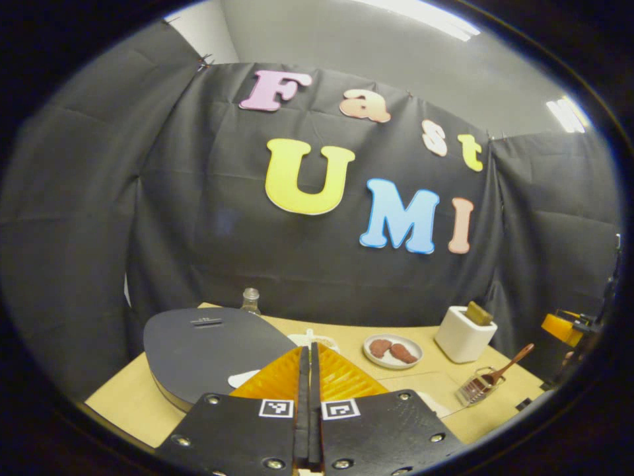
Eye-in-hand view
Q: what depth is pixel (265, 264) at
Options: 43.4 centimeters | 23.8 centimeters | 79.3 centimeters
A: 79.3 centimeters
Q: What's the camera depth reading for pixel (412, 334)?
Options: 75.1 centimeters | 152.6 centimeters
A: 75.1 centimeters
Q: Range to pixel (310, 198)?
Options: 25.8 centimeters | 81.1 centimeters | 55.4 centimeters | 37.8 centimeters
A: 81.1 centimeters
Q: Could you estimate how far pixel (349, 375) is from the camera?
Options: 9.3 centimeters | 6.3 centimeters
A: 9.3 centimeters
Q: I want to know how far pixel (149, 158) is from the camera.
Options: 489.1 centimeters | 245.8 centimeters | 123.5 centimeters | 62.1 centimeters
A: 62.1 centimeters
